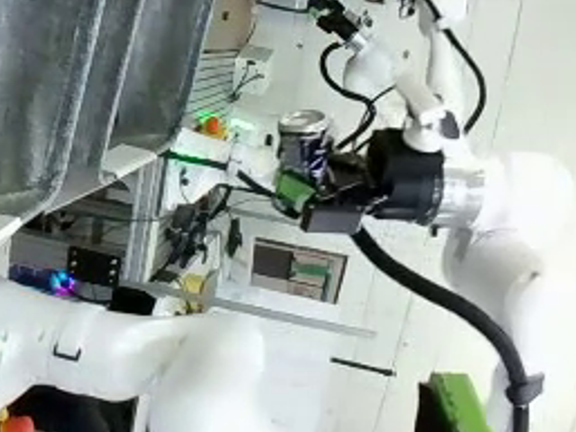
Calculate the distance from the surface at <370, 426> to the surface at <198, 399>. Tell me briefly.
119.4 inches

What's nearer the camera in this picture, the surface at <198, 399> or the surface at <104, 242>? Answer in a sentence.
The surface at <198, 399> is closer.

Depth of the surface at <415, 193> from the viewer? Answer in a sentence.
I'd estimate 31.4 inches.

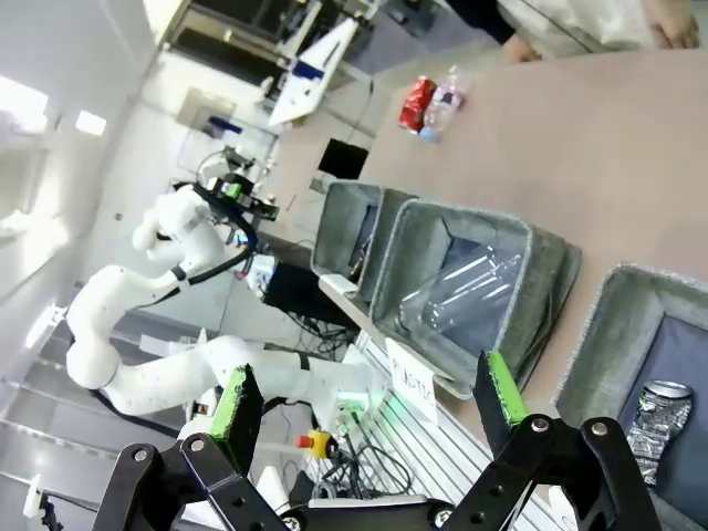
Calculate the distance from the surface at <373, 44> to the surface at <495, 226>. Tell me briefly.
163.5 inches

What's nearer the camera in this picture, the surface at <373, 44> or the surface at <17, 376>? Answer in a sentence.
The surface at <17, 376> is closer.

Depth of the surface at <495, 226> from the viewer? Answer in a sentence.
I'd estimate 20.8 inches.

